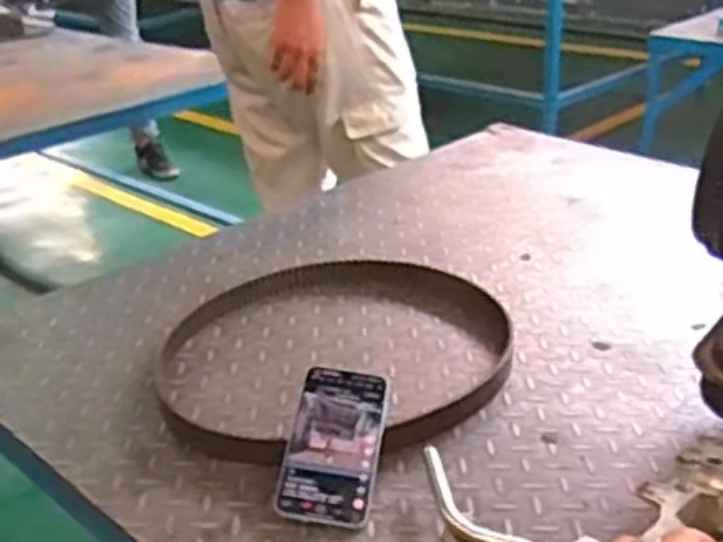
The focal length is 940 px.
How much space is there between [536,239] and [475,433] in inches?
16.13

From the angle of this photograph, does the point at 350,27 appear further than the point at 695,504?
Yes

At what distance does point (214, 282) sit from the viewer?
1.100 meters

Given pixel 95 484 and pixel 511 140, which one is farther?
pixel 511 140

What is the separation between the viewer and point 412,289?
42.95 inches

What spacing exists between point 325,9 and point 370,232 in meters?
0.409

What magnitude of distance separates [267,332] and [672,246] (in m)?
0.506

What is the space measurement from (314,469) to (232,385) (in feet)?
0.612

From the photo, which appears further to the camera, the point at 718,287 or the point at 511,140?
the point at 511,140

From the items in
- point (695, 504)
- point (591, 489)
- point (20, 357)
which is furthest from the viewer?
point (20, 357)

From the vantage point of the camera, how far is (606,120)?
2806mm

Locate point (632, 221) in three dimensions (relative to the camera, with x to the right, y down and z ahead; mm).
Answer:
(344, -61, 1221)

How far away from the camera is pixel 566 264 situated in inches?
44.80

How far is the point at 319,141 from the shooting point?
1.609 m

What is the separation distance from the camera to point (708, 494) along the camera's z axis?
1.899 ft

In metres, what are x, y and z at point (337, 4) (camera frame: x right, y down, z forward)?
(-0.037, -0.398, 1.458)

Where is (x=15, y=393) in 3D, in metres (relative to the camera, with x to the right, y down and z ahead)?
(-0.339, 0.120, 0.909)

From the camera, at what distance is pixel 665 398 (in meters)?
0.880

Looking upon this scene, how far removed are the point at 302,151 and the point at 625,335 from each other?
2.579 ft

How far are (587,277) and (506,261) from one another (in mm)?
100

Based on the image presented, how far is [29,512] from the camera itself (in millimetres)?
1698

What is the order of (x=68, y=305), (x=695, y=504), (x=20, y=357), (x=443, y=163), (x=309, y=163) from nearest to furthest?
(x=695, y=504), (x=20, y=357), (x=68, y=305), (x=443, y=163), (x=309, y=163)

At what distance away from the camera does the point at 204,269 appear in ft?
3.694
